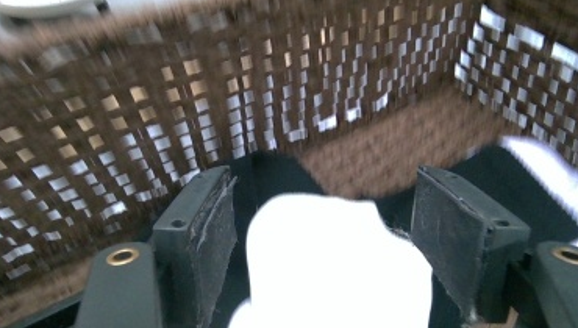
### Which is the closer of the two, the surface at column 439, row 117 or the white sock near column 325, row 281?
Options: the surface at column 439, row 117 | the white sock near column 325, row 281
the white sock near column 325, row 281

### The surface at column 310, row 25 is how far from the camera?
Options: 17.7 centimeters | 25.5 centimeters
17.7 centimeters

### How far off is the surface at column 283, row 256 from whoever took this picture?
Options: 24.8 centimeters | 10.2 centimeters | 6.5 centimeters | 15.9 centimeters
15.9 centimeters

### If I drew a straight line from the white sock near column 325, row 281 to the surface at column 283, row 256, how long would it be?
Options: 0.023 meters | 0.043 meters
0.023 meters

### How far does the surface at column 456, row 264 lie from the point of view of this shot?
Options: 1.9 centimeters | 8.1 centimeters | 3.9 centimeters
8.1 centimeters

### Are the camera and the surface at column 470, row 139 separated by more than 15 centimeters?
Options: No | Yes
Yes

